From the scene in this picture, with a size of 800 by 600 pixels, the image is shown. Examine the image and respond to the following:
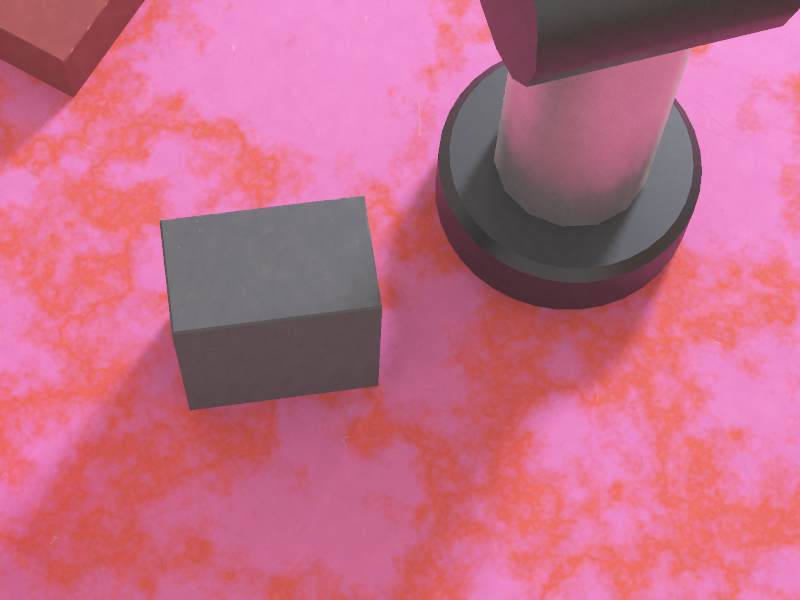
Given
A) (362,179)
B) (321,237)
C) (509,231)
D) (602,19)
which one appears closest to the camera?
(602,19)

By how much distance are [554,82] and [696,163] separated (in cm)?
12.2

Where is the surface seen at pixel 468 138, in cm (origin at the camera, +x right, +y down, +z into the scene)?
(2.6, -6.2, 70.2)

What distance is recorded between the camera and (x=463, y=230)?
0.693m

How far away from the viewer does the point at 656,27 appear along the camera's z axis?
0.541 meters

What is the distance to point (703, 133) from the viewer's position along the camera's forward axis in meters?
0.745

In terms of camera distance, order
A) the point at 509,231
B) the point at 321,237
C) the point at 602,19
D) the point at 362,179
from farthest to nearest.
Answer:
the point at 362,179 > the point at 509,231 > the point at 321,237 > the point at 602,19

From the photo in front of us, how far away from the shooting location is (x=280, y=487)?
0.683m

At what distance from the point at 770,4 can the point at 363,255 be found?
167mm

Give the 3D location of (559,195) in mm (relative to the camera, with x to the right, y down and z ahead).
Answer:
(58, -38, 667)

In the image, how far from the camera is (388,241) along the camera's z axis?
72.3 centimetres

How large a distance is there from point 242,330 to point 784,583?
0.222 meters

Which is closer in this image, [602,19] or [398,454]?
[602,19]

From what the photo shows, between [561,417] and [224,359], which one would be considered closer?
[224,359]

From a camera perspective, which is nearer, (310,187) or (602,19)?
(602,19)

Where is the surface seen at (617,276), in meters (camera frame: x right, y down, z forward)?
(0.081, -0.009, 0.686)

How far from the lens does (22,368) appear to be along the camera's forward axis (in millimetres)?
698

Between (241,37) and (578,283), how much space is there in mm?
181

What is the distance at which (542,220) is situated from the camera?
0.690 meters

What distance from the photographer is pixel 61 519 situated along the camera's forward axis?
676 mm

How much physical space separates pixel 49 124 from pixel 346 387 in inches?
6.50

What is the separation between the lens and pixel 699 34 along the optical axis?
1.808ft

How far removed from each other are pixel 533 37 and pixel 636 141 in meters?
0.111
